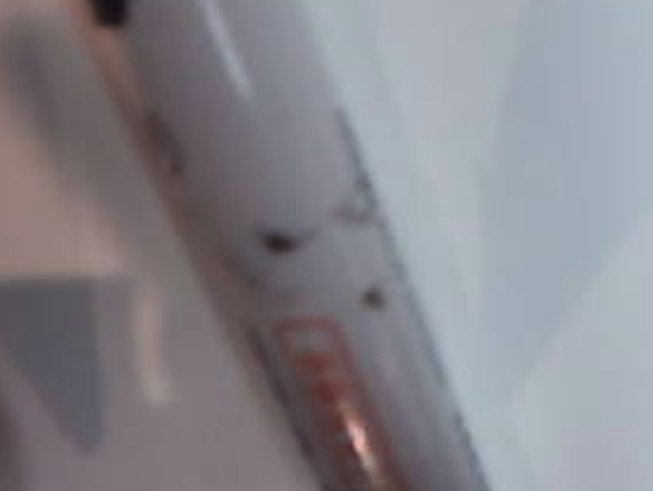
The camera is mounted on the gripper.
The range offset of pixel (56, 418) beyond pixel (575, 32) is one inch.
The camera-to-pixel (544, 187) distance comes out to four inches.
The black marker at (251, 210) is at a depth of four inches.
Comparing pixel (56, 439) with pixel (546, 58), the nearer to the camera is pixel (546, 58).
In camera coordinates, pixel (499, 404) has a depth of five inches.
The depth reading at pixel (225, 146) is four inches.
